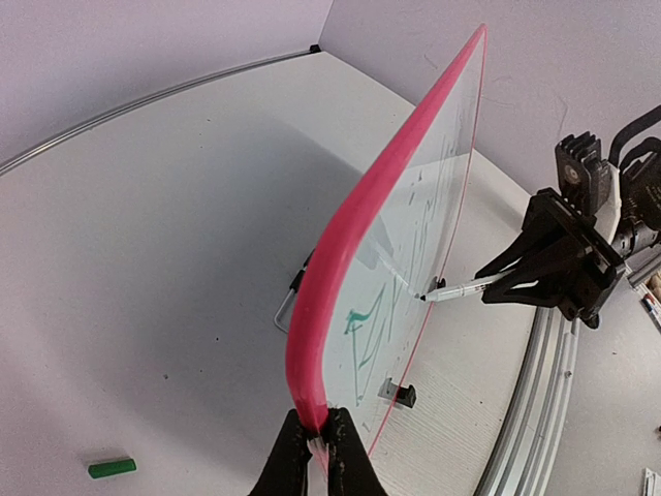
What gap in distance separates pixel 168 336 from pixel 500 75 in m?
0.799

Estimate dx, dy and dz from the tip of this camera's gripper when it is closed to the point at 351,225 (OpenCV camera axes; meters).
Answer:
(0.005, -0.055, -0.029)

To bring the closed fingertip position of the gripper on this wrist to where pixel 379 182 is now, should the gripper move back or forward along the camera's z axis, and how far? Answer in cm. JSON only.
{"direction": "back", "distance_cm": 2.0}

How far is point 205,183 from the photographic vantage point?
0.443 m

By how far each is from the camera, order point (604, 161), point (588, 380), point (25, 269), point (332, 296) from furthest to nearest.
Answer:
point (588, 380) > point (25, 269) > point (604, 161) > point (332, 296)

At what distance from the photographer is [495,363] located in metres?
0.409

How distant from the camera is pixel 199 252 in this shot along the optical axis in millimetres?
381

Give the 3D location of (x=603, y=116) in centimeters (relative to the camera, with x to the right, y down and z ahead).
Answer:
(60.9, -27.0, 55.7)

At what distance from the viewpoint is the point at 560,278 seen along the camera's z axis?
0.743ft

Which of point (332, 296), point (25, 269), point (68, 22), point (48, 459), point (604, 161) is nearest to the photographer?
point (332, 296)

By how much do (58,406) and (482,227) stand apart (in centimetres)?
64.5

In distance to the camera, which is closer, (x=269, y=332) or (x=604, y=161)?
(x=604, y=161)

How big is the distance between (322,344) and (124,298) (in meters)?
0.329

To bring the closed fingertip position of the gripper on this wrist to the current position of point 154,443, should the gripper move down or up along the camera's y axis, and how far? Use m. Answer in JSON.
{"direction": "down", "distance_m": 0.125}

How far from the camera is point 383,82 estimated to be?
33.12 inches

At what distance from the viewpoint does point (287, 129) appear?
0.568m

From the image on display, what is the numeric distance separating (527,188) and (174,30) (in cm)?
83.1

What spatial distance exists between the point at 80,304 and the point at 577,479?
2.153ft

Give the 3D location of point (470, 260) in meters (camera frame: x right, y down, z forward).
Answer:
(0.230, 0.030, 0.510)

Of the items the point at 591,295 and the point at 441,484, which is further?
the point at 441,484

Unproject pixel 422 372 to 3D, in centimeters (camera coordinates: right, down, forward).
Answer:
(11.6, 15.0, 37.3)

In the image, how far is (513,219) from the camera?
2.053ft

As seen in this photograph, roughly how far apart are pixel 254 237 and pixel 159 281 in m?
0.125

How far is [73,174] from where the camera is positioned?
1.264ft

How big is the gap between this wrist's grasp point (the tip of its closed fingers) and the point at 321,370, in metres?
0.035

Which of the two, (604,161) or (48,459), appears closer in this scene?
(604,161)

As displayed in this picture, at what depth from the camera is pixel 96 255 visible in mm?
335
